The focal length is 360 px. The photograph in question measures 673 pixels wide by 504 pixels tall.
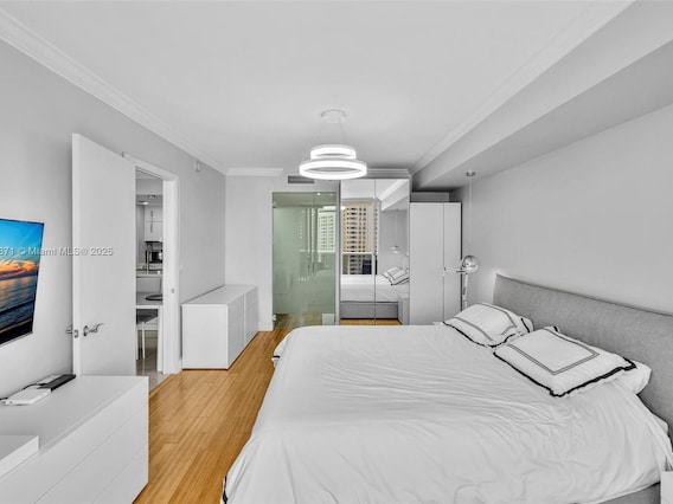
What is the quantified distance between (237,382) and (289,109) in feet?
9.18

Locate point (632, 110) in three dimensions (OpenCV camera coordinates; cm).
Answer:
(173, -83, 209)

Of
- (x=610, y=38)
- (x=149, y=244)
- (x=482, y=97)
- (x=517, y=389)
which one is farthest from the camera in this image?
(x=149, y=244)

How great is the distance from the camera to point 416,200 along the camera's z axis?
18.9 feet

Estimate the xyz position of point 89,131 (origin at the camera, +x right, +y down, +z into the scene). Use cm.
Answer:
(-175, -85, 256)

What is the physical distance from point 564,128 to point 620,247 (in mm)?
883

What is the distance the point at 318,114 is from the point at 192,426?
2822 mm

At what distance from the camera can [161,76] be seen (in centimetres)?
247

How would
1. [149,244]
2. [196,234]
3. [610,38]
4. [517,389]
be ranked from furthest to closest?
1. [149,244]
2. [196,234]
3. [517,389]
4. [610,38]

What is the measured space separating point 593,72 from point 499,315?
6.27ft

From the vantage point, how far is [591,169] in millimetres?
2585

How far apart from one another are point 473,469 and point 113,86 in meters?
3.31

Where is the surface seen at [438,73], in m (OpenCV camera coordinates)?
(0.69, -1.20, 2.42)

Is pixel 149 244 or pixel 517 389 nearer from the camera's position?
pixel 517 389

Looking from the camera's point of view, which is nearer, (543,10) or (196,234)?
(543,10)

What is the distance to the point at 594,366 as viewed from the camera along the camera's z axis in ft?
6.52

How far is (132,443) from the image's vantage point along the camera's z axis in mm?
2014

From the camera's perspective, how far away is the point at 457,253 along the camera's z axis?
5174 millimetres

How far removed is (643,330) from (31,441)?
298cm

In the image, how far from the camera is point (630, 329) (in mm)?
2084

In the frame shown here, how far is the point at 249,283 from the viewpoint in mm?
5843

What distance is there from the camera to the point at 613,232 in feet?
7.83
